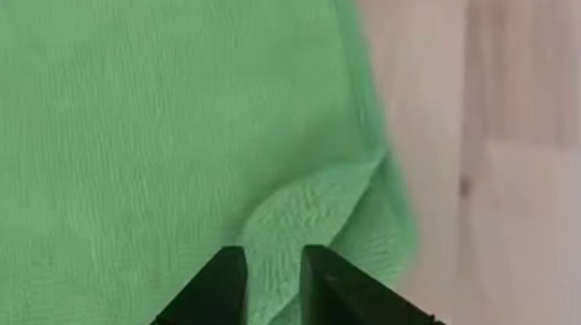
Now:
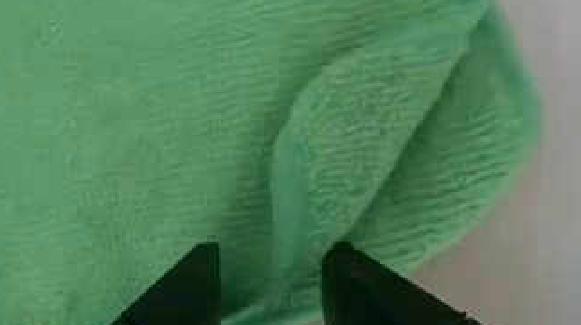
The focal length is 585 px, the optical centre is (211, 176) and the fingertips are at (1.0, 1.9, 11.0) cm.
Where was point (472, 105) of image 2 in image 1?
[372, 225]
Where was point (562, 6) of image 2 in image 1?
[437, 154]
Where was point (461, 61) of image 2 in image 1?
[365, 194]
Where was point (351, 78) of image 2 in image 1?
[288, 203]
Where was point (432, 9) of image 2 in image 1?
[346, 157]
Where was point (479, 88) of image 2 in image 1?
[377, 213]
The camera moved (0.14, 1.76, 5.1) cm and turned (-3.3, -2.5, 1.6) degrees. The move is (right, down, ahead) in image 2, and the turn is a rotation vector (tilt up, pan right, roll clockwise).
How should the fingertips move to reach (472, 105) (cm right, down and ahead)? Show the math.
Match in image 1: (372, 225)
Lens distortion: small
Without the rotation = (372, 225) rotated by (3.3, 2.5, -1.6) degrees = (400, 187)
Disparity in y = 187 − 105 = 82 px
Pixels from centre = 187 − 176 = 11 px
Depth = (focal length × move down − pixels from centre × move ahead) ÷ disparity = (585 × 1.76 − 11 × 5.1) ÷ 82 = (1029.6 − 56.1) ÷ 82 = 973.5 ÷ 82 = 11.9 cm
Right of the camera = (x − centre x) × depth ÷ focal length = (472 − 211) × 11.9 ÷ 585 = 5.3 cm
Down from the camera = (y − centre y) × depth ÷ focal length = (105 − 176) × 11.9 ÷ 585 = -1.4 cm
Offset = (right, down, depth) − fingertips = (5.3, -1.4, 11.9) − (1.0, 1.9, 11.0) = (4.3, -3.3, 0.9) cm
Would the fingertips close on that exact spot? no
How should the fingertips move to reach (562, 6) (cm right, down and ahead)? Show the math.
Match in image 1: (437, 154)
Lens distortion: small
Without the rotation = (437, 154) rotated by (3.3, 2.5, -1.6) degrees = (467, 113)
Disparity in y = 113 − 6 = 107 px
Pixels from centre = 113 − 176 = -63 px
Depth = (focal length × move down − pixels from centre × move ahead) ÷ disparity = (585 × 1.76 − (-63) × 5.1) ÷ 107 = (1029.6 − (-321.3)) ÷ 107 = 1350.9 ÷ 107 = 12.6 cm
Right of the camera = (x − centre x) × depth ÷ focal length = (562 − 211) × 12.6 ÷ 585 = 7.6 cm
Down from the camera = (y − centre y) × depth ÷ focal length = (6 − 176) × 12.6 ÷ 585 = -3.7 cm
Offset = (right, down, depth) − fingertips = (7.6, -3.7, 12.6) − (1.0, 1.9, 11.0) = (6.6, -5.6, 1.6) cm
Would the fingertips close on that exact spot? no
